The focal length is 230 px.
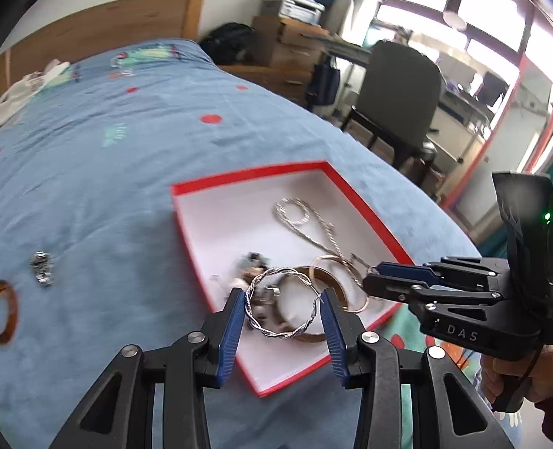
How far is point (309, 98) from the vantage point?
150.1 centimetres

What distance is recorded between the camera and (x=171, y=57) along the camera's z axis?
2.768 ft

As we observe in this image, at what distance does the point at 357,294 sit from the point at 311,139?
0.30m

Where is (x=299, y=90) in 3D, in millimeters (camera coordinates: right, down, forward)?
(182, -1108, 1633)

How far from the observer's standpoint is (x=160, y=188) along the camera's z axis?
0.26m

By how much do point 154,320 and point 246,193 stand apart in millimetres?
176

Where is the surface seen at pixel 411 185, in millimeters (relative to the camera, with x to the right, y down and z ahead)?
(286, -87, 418)

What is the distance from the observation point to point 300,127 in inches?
17.61

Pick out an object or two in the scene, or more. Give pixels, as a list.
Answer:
- twisted silver hoop (282, 304)
- amber ring (2, 312)

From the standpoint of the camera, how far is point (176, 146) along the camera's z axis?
0.33 metres

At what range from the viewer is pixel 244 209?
261mm

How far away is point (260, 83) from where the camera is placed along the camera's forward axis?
142.9 centimetres

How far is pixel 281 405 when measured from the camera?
137 mm

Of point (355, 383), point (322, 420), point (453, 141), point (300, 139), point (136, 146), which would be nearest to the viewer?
point (355, 383)

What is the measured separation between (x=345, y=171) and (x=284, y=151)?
0.10 metres

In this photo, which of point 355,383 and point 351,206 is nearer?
point 355,383

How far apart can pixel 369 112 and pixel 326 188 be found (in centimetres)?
90.9

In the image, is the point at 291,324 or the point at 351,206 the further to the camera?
the point at 351,206
